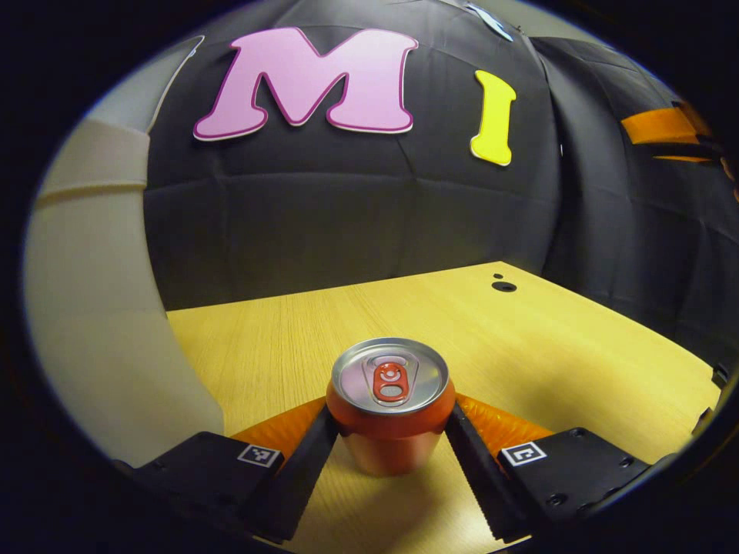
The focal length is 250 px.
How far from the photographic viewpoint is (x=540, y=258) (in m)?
0.67

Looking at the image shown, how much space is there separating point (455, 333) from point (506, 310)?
14.2 centimetres

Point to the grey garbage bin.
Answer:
(99,308)

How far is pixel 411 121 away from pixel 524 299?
18.34 inches

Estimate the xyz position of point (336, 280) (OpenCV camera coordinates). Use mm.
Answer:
(-68, 8, 496)

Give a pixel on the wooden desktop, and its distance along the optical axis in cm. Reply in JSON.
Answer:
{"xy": [553, 346], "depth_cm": 29.8}

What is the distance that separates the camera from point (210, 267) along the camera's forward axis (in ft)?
1.26

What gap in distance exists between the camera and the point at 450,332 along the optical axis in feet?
1.20

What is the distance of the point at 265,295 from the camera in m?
0.46

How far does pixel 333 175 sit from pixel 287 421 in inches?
15.26

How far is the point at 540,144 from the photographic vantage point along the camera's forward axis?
0.46m

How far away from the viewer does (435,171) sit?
42.8 cm

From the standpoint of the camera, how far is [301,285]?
1.553 ft

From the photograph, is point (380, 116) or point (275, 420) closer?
point (275, 420)

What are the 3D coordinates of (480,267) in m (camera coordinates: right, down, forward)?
(0.304, -0.032, 0.625)

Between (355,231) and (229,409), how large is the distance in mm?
383

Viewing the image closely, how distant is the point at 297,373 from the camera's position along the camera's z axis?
282 millimetres

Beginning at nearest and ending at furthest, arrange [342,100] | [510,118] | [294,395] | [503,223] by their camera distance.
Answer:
[294,395] < [342,100] < [510,118] < [503,223]

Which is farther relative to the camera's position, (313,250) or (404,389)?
(313,250)

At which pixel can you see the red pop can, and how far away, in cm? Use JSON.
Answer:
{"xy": [390, 419], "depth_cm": 8.9}
